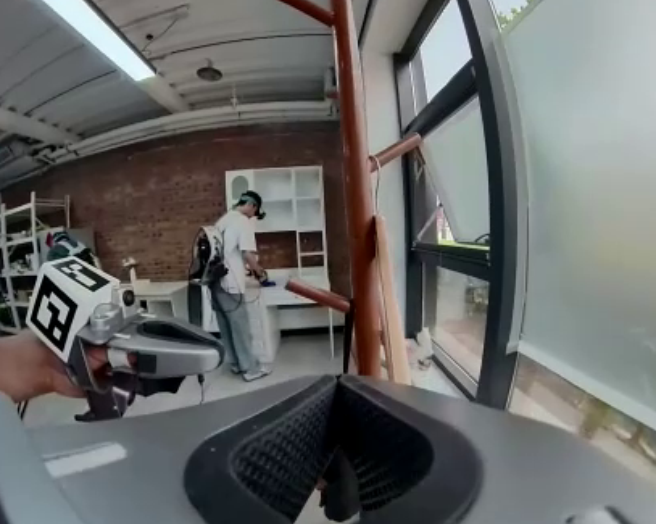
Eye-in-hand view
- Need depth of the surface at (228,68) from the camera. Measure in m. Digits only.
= 1.97
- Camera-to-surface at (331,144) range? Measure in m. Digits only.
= 2.62
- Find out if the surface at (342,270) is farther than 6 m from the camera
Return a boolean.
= False
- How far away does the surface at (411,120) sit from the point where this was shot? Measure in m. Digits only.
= 1.55
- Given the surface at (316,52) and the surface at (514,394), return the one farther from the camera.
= surface at (316,52)
